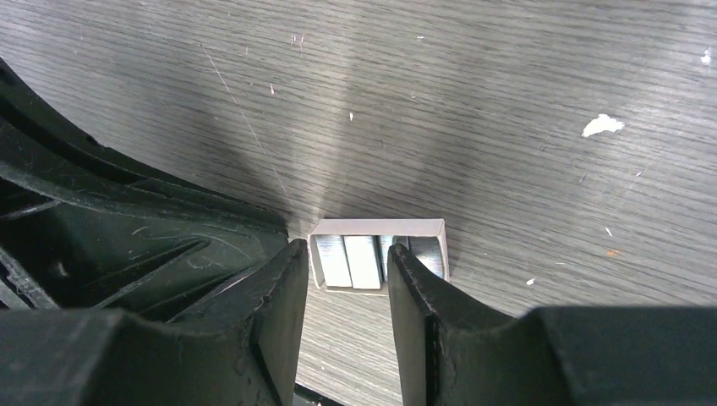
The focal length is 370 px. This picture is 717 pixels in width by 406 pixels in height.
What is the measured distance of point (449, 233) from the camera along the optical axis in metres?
0.146

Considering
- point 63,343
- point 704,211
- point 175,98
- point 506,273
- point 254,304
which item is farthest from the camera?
point 175,98

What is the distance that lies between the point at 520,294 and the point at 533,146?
0.201 feet

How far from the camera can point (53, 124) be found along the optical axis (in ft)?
0.406

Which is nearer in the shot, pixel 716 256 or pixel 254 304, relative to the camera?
pixel 254 304

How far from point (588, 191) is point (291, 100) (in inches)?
4.42

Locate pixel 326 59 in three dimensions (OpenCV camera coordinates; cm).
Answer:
(-1.0, -5.4, 13.3)

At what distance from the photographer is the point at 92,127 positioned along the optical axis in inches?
7.57

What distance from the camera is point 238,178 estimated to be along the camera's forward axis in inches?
6.78

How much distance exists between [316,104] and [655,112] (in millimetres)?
110

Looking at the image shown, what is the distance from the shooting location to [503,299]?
5.90 inches

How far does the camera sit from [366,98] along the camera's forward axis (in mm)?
134

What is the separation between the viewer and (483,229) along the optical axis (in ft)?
0.459

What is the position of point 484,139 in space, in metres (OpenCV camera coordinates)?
(0.045, -0.024, 0.125)

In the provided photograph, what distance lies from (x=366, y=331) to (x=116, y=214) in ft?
0.404

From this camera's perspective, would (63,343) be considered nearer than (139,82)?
Yes

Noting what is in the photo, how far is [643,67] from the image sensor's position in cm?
10.2
